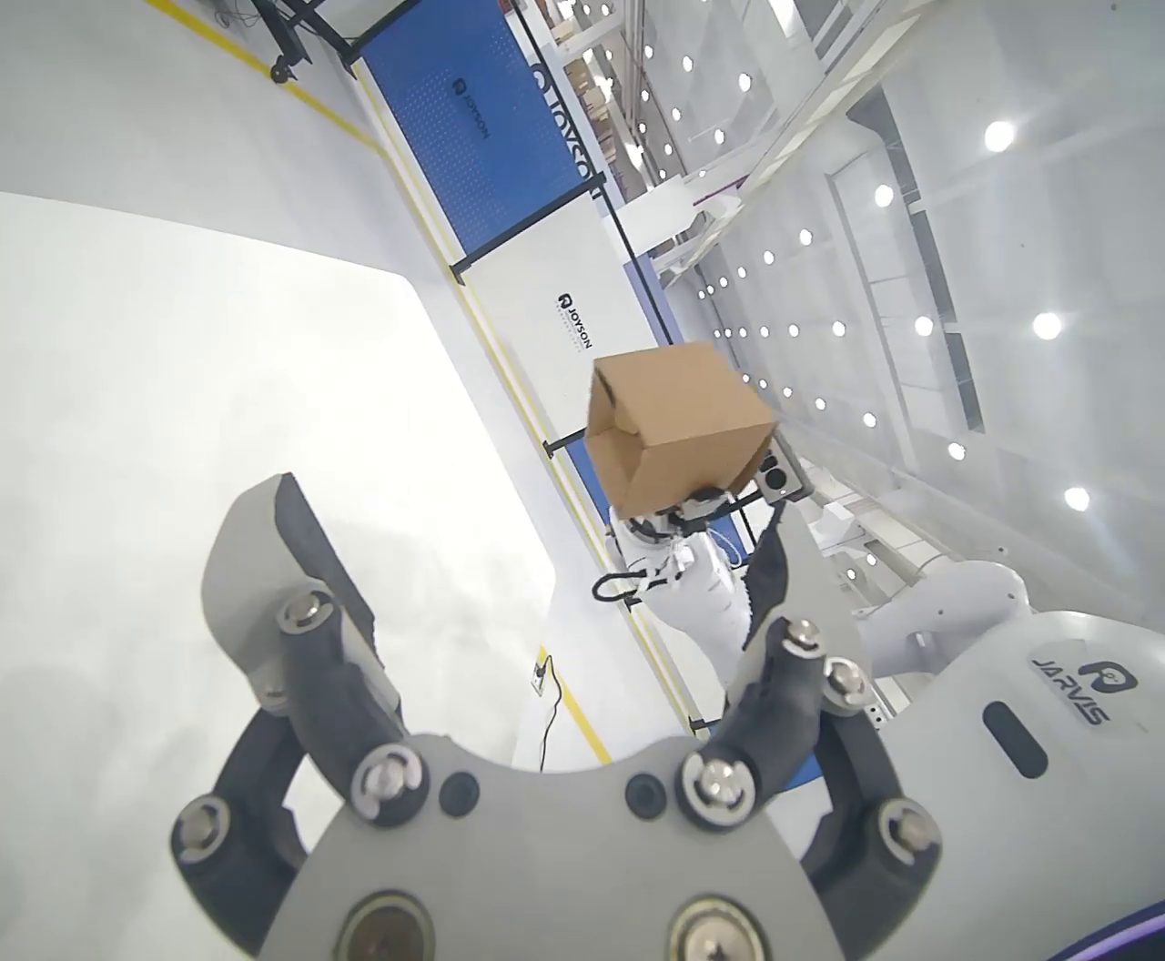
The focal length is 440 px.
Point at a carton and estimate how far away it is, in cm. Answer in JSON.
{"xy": [673, 428], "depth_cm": 23.9}
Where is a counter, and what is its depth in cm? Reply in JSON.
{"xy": [183, 364], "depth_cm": 28.8}
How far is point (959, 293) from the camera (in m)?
3.839
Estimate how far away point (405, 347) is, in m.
0.613
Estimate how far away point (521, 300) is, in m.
3.027
